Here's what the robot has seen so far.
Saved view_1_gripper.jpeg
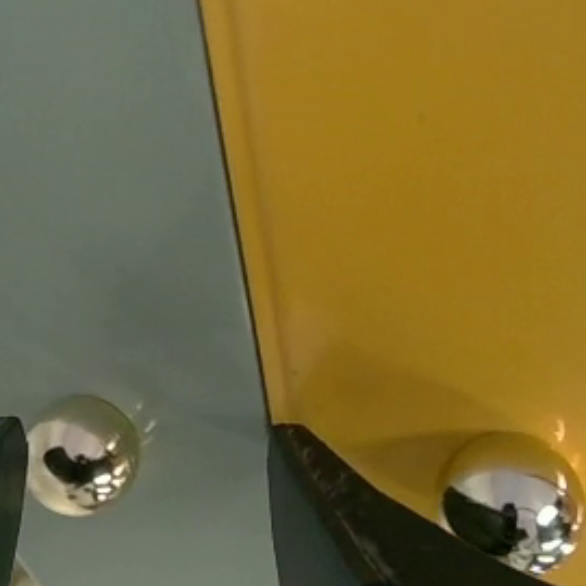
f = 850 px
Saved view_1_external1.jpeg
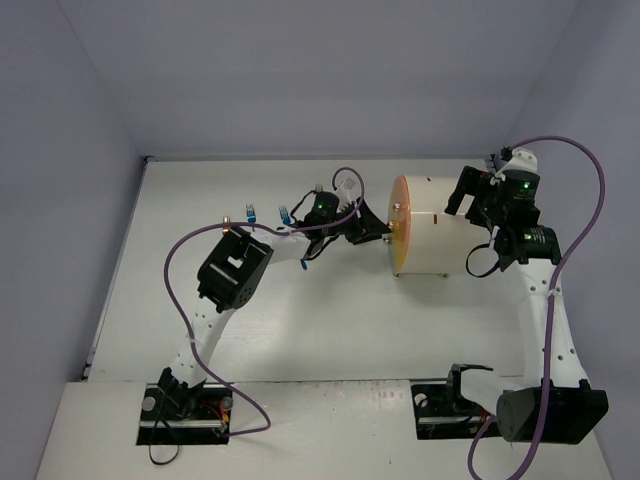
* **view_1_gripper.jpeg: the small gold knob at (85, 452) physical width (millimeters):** 23
